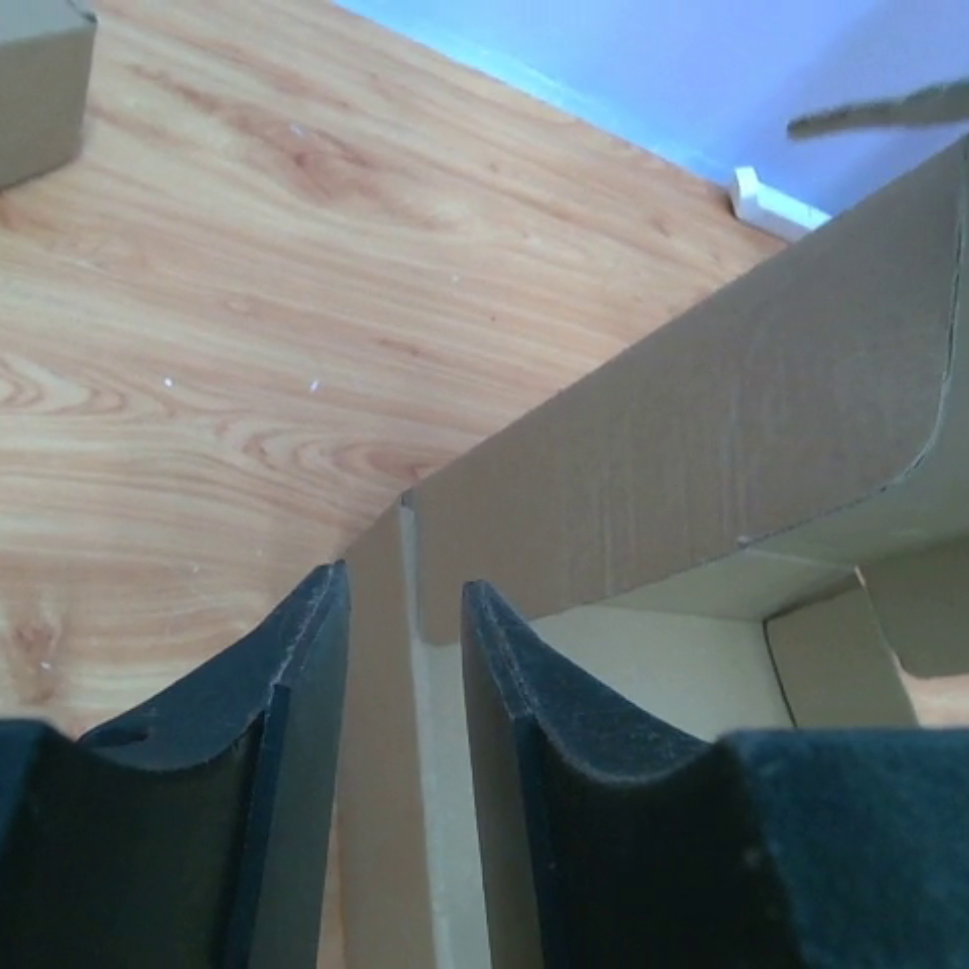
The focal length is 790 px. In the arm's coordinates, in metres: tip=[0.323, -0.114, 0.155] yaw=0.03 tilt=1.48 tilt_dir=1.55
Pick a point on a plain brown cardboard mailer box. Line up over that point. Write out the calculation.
Plain brown cardboard mailer box: at (782, 499)
Spot straight below the gripper: (195, 760)
Offset right in the picture ~ 0.052 m
Offset up in the picture ~ 0.012 m
Picture right, in the arm's axes = (cos(yaw), sin(yaw)) = (cos(0.03), sin(0.03)) = (1.000, 0.030)
Picture up, in the arm's axes = (-sin(yaw), cos(yaw)) = (-0.030, 1.000)
Move = offset right * picture right + offset up * picture up = 0.052 * (1.000, 0.030) + 0.012 * (-0.030, 1.000) = (0.052, 0.014) m
Goal = tip + move = (0.323, -0.114) + (0.052, 0.014) = (0.375, -0.100) m
Length of the move = sqrt(0.052**2 + 0.014**2) = 0.054 m
Lined up before moving (within 0.02 m)? 0.054 >= 0.02, so no
